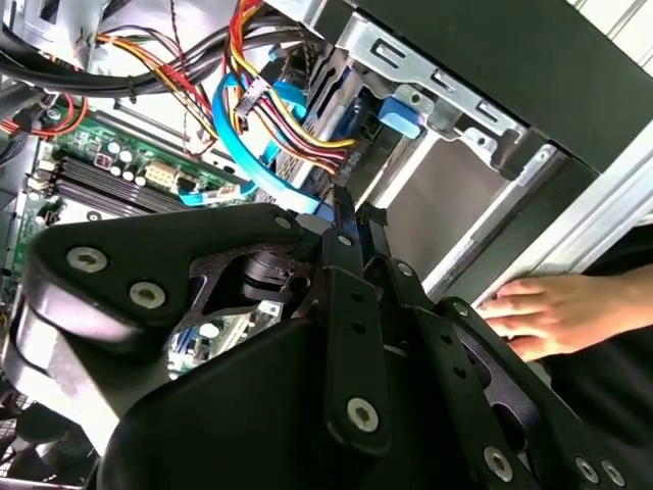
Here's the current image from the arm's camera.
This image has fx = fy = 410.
From the viewpoint of this photo, pixel 131,168 is 30.6cm away.
As far as I can tell, pixel 643,271 is 44.0cm from the camera.
In this image, the depth of pixel 338,182 is roughly 18.0cm.
In camera coordinates, pixel 610,217 has a depth of 40.6cm.
The distance between the camera and pixel 605,304 comes out to 41.9cm.
From the lens, pixel 34,375 is about 7.5cm away.
The straight-line distance between pixel 610,217 and pixel 605,304 is 9.1cm.
The distance from the camera to pixel 154,208 is 32.8cm.
